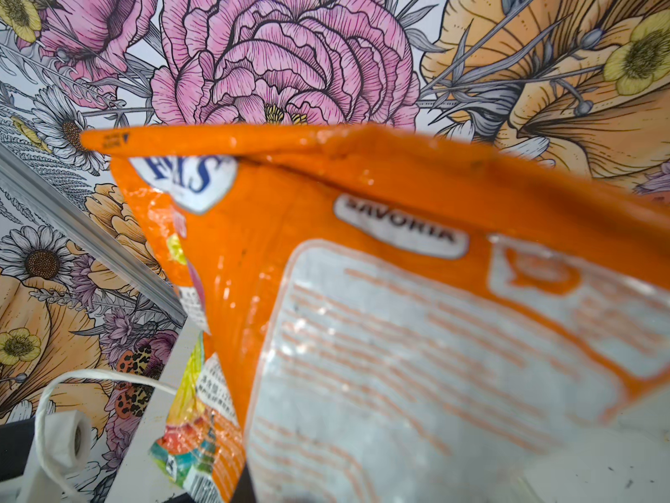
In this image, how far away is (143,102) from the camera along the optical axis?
0.36m

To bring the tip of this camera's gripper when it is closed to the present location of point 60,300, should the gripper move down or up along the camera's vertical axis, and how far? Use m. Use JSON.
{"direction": "down", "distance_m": 0.032}

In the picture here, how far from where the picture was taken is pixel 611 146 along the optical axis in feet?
1.21

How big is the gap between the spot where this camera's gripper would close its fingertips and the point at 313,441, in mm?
46

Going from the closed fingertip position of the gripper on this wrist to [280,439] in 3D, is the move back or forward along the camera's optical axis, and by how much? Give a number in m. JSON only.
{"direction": "back", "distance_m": 0.040}

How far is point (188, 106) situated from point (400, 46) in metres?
0.27

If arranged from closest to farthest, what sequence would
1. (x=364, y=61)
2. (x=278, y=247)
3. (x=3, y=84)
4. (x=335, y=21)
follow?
(x=278, y=247) < (x=335, y=21) < (x=364, y=61) < (x=3, y=84)

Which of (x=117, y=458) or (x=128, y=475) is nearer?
(x=128, y=475)

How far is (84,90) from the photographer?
1.150ft

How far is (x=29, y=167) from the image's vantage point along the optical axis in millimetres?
440

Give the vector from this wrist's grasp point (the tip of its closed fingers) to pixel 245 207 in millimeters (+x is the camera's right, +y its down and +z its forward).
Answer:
(-8, -63, -36)

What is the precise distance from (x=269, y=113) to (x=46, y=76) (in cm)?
30.4

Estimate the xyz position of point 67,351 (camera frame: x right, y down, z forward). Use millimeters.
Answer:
(-509, 177, 469)

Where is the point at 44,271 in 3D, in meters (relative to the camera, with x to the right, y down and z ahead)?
(-0.539, 0.033, 0.458)

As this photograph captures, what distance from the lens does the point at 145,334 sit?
2.024 feet

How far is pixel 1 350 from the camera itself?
15.26 inches

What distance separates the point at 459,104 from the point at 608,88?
137 mm

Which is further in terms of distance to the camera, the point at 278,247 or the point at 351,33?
the point at 351,33

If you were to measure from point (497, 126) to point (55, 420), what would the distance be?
48.1 cm

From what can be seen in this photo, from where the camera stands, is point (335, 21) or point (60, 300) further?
point (60, 300)

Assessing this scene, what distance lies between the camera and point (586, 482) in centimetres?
31.0

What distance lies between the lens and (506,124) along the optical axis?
358 millimetres

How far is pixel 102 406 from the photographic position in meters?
0.51

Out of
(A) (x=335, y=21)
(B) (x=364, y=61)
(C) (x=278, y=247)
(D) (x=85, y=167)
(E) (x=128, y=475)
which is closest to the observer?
(C) (x=278, y=247)

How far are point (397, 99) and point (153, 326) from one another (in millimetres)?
685

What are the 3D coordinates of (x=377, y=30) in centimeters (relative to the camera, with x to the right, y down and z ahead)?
(4.0, -20.8, 30.1)

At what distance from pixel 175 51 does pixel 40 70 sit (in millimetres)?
200
